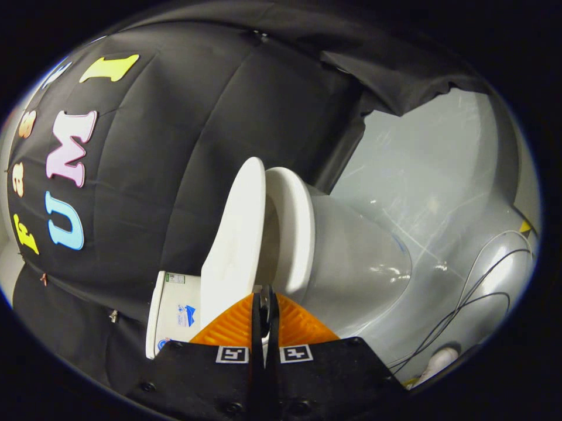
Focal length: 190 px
**How far would I have to move to get from the tank at <181, 310> to the surface at <125, 271> in a straight line?**
0.588 meters

**which is nearer, the surface at <153, 285> or the tank at <181, 310>**
the tank at <181, 310>

**What's the camera depth reading for the surface at <120, 192>?**
0.561 meters

**Tell me the distance between the camera and the surface at <194, 234>.**
0.740 meters

